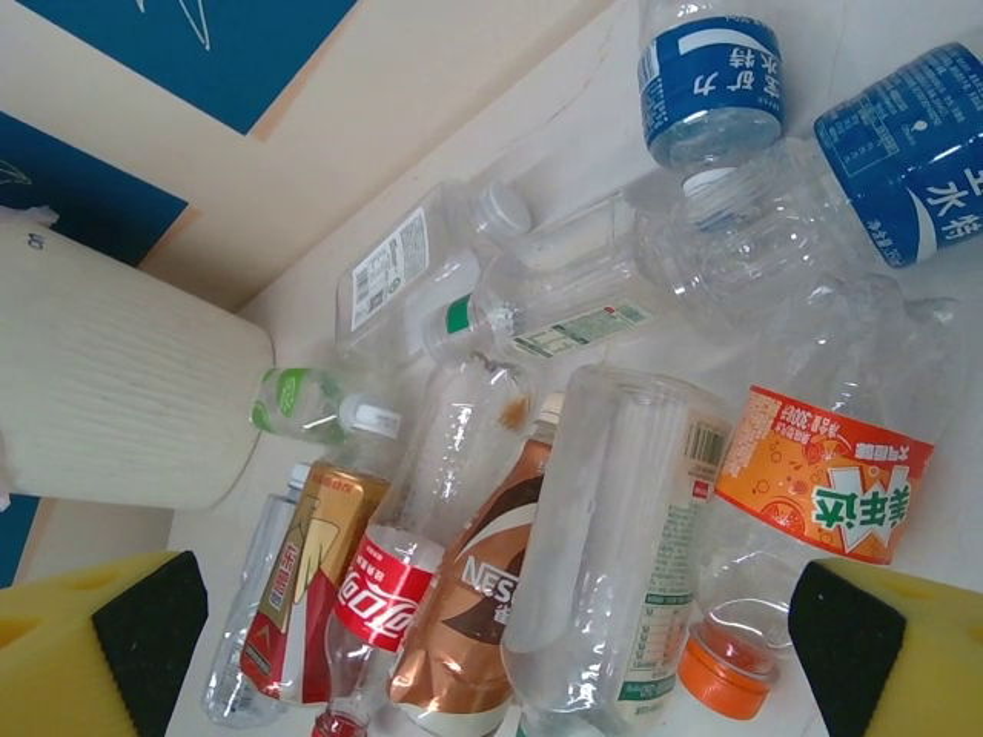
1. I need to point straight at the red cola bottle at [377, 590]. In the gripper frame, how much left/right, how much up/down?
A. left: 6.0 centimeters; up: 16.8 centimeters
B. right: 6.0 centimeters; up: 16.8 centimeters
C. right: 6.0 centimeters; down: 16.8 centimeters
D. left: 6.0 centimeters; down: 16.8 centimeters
D
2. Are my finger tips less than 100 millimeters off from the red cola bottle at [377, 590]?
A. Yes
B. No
B
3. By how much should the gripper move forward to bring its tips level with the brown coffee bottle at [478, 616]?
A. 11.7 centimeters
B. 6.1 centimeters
A
